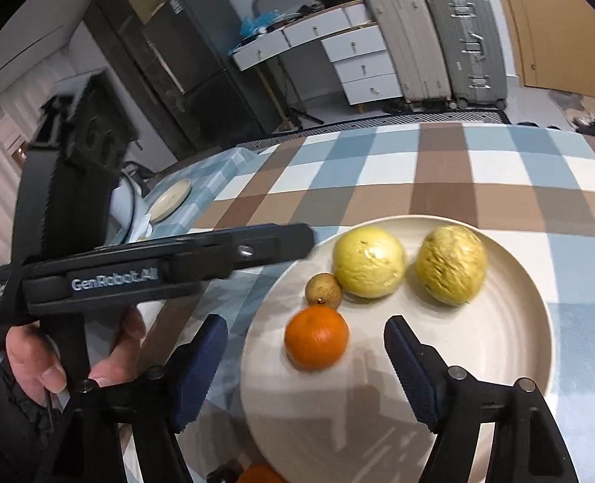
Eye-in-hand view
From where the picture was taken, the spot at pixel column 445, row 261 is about 13.1 cm away.
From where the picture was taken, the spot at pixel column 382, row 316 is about 16.9 cm away.
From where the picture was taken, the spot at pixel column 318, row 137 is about 42.7 cm away.
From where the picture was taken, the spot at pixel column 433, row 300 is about 15.8 cm away.
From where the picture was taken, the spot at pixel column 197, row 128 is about 219.7 cm away.
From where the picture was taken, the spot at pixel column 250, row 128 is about 191.2 cm away.
